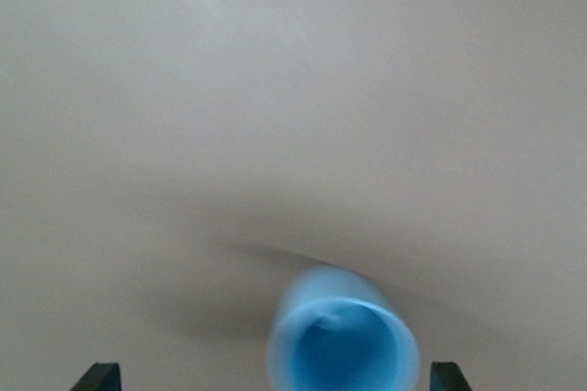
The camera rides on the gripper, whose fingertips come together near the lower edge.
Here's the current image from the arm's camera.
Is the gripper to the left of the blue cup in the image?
yes

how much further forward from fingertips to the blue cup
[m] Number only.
0.221

